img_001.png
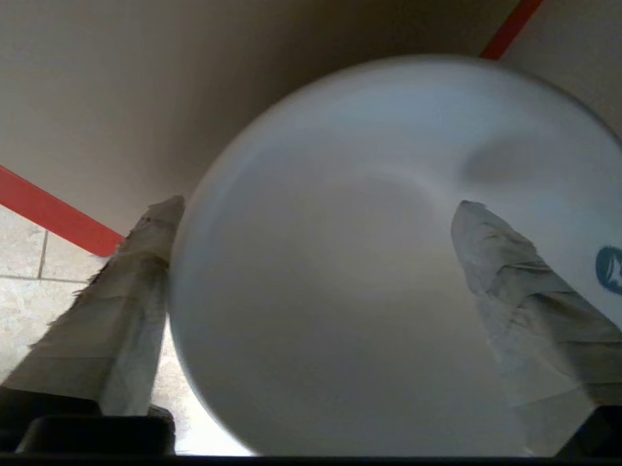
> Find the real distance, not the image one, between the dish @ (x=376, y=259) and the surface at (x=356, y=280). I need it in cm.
1.2
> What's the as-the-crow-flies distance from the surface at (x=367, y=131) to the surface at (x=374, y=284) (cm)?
6.3
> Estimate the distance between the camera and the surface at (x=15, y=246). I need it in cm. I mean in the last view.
54.7
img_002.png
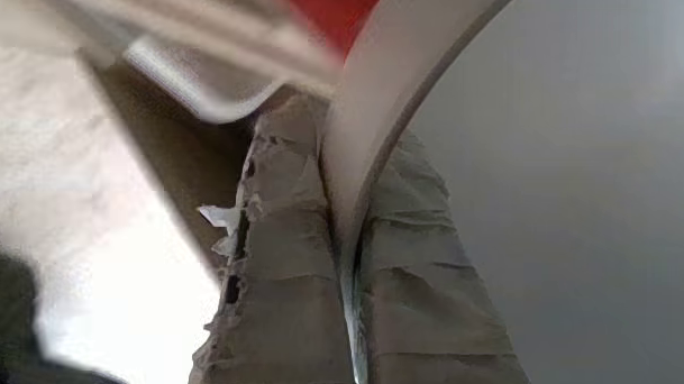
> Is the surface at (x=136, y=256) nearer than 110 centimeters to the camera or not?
Yes.
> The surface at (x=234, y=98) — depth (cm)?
41.5
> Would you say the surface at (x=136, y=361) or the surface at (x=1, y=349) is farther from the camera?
surface at (x=136, y=361)
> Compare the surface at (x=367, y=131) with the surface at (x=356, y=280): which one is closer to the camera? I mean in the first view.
surface at (x=367, y=131)
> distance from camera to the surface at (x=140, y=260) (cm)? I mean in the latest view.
82.6
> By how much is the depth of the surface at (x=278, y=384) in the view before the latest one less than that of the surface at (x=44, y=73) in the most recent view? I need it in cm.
49.4
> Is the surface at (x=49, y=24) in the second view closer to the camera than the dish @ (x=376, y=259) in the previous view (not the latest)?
No.
